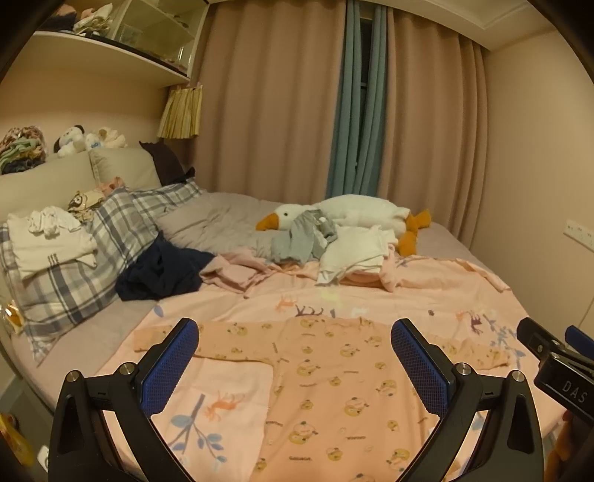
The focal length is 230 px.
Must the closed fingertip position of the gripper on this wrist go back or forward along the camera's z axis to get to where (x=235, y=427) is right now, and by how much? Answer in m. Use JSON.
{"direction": "forward", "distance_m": 0.166}

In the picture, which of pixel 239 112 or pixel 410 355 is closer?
pixel 410 355

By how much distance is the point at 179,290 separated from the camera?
0.609 m

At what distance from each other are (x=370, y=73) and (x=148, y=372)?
1.753 m

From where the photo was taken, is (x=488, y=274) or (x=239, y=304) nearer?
(x=239, y=304)

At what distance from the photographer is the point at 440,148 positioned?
4.152ft

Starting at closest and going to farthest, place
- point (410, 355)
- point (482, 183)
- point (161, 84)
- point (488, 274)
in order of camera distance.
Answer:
point (410, 355)
point (488, 274)
point (161, 84)
point (482, 183)

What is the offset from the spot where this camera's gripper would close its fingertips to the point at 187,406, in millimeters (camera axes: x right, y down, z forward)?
(-195, 240, 183)

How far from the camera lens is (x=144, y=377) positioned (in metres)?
0.059

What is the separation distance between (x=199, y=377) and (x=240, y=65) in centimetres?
183.8

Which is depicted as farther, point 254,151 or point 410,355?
point 254,151

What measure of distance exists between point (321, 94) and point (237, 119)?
2.015 ft

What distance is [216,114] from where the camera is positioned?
1366 mm

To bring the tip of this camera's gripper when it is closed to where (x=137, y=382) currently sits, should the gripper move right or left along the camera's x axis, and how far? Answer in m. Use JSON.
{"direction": "left", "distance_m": 0.054}

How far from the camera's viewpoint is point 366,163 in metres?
1.375

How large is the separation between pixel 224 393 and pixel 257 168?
1.462 m

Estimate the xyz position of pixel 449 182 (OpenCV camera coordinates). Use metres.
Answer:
(1.120, -0.525, 1.347)

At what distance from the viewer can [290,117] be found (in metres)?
1.375

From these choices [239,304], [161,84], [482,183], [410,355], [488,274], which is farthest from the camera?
[482,183]

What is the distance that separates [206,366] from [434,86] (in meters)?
1.982

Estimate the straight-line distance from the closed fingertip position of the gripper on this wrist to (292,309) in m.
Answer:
0.527

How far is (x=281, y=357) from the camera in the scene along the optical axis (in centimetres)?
47.0

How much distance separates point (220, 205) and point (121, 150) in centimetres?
68.9

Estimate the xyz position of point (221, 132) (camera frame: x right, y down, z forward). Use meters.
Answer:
(-0.532, -0.875, 1.421)

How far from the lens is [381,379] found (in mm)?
410

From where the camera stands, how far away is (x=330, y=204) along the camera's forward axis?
3.738 feet

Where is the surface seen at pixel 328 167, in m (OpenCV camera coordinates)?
(0.217, -0.586, 1.447)
